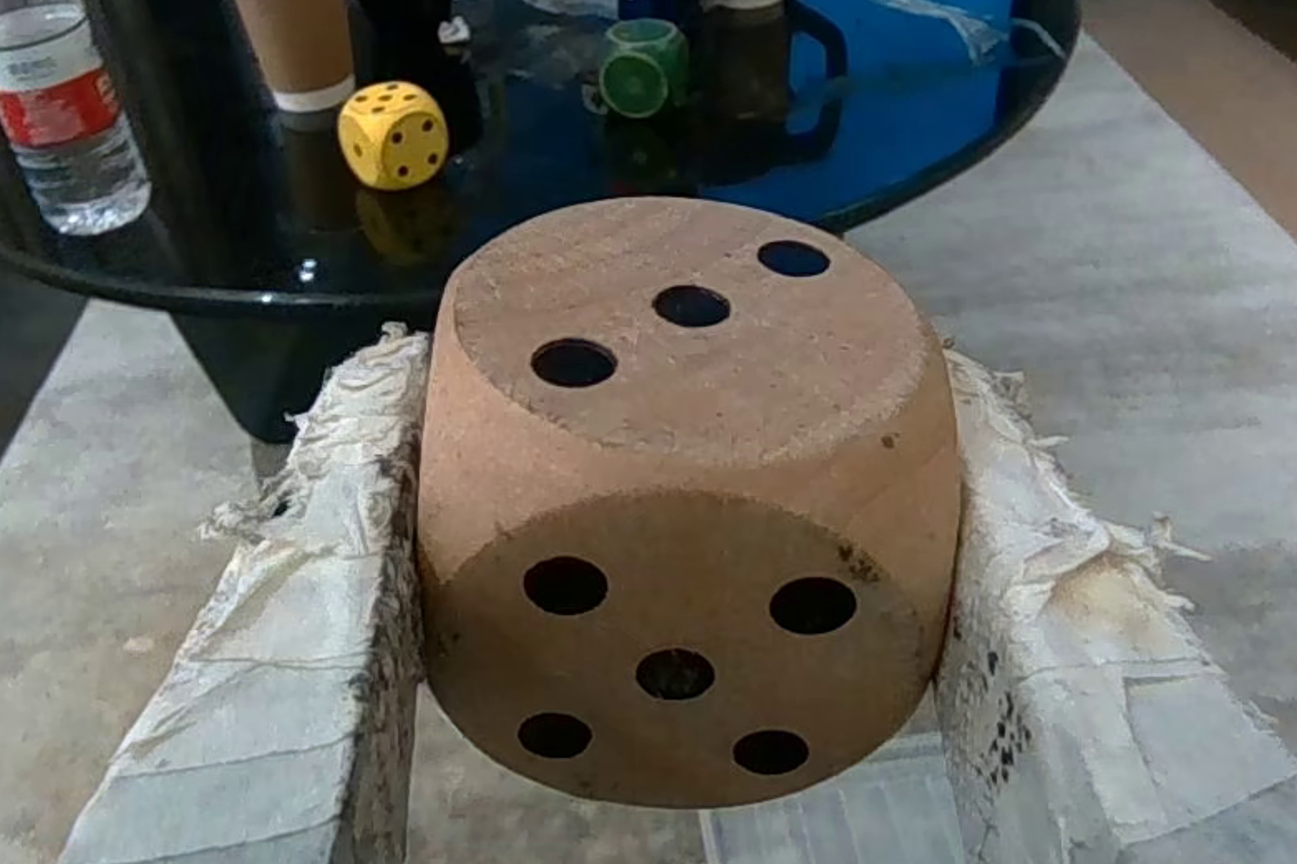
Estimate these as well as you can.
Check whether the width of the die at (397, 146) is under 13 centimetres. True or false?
True
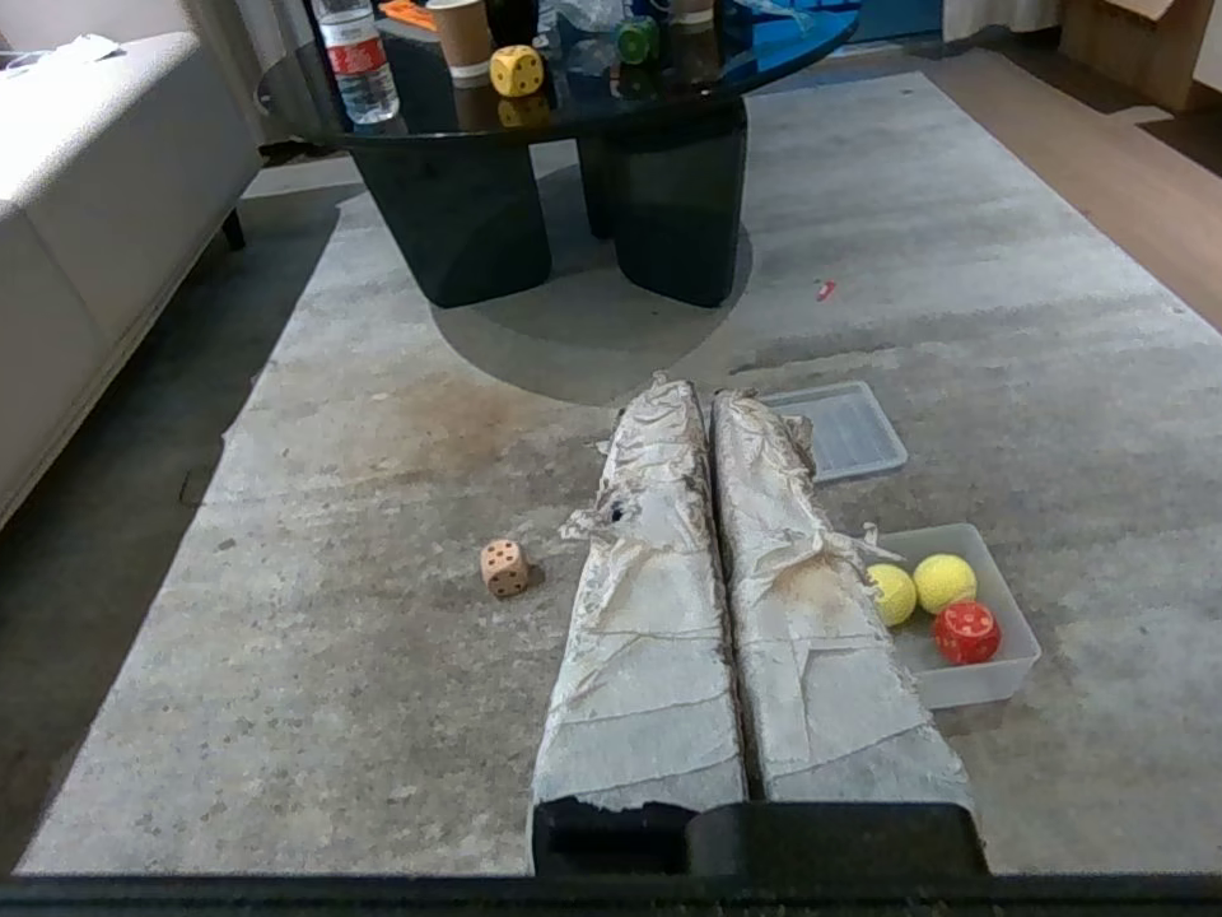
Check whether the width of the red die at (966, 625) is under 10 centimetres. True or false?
True
